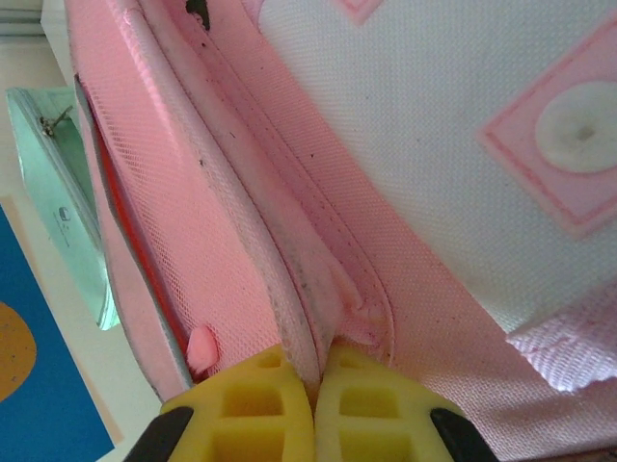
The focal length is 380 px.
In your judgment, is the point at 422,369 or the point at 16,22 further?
the point at 16,22

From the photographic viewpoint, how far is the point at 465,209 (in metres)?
0.09

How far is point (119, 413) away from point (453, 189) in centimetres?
65.7

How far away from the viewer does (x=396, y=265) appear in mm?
108

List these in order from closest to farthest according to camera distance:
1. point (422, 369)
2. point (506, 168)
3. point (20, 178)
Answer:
point (506, 168)
point (422, 369)
point (20, 178)

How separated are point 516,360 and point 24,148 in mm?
538

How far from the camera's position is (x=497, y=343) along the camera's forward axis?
99 mm

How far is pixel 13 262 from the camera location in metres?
0.53

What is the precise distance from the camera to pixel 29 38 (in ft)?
1.87

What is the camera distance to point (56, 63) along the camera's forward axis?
0.59m

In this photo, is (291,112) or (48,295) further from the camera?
(48,295)

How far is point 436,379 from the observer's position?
0.350 feet

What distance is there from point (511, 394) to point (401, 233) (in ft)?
0.17

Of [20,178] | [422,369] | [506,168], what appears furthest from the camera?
[20,178]

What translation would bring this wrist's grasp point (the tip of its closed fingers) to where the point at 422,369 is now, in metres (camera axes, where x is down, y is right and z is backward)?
(0.006, 0.032, -0.014)

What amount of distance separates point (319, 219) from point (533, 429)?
0.08 meters

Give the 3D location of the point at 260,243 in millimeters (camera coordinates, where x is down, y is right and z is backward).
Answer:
(3, -10, -84)

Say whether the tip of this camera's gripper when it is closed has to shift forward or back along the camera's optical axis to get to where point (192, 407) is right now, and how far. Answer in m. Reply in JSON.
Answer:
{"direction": "back", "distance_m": 0.030}

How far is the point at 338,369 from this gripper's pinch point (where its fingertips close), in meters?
0.02

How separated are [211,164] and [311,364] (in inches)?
2.02

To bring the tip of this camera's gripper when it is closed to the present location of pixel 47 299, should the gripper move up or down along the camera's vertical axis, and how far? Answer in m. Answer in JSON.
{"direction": "down", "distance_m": 0.066}

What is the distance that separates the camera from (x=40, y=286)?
0.54 meters

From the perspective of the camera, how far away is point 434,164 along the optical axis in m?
0.09

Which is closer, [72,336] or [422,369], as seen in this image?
[422,369]

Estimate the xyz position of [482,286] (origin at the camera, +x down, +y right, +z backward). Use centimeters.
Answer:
(1.4, 4.4, -9.5)

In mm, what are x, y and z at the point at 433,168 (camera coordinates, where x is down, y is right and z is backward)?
(-16, 32, -94)
